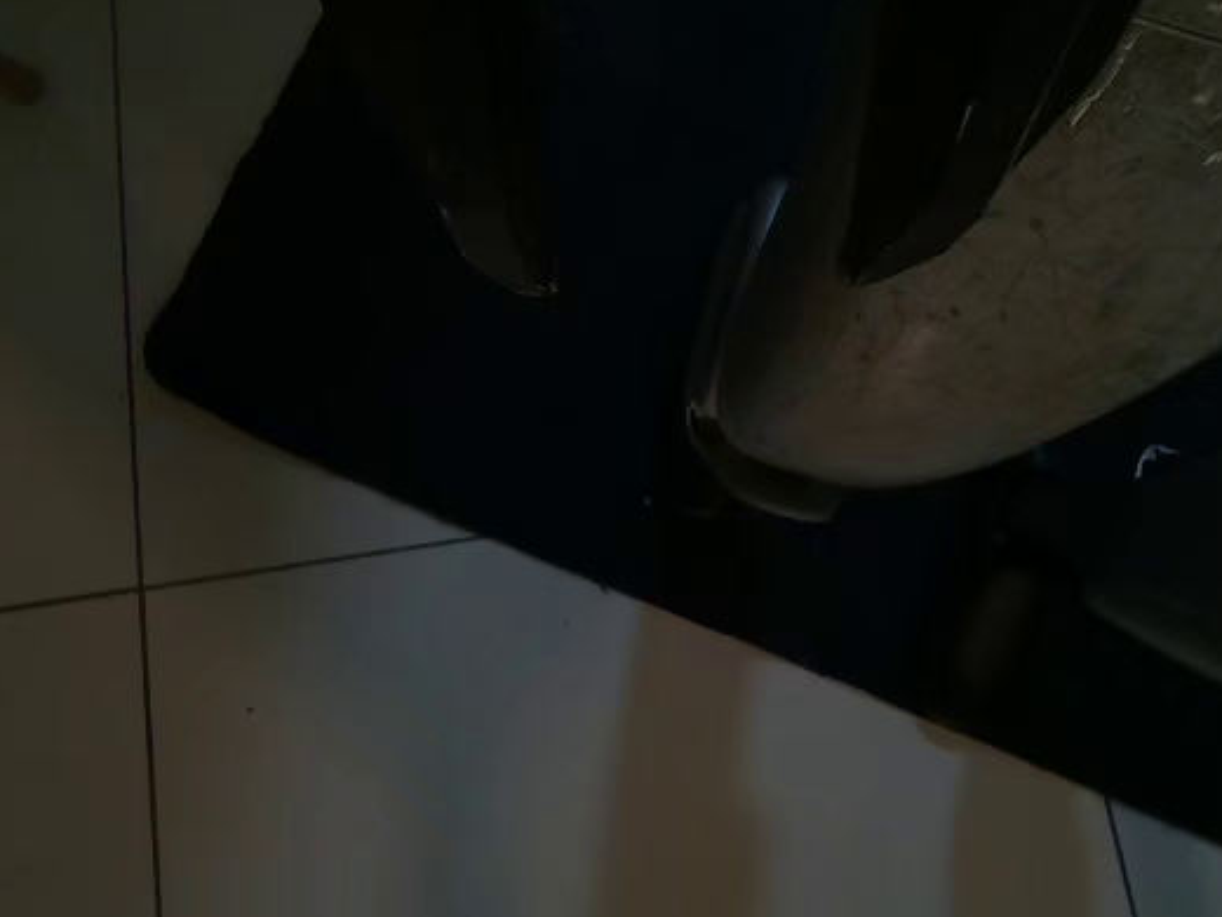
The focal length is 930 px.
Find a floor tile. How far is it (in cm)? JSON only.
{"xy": [457, 734], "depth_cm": 57.0}
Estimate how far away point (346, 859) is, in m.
0.559
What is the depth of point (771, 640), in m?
0.600
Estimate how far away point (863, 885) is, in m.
0.554
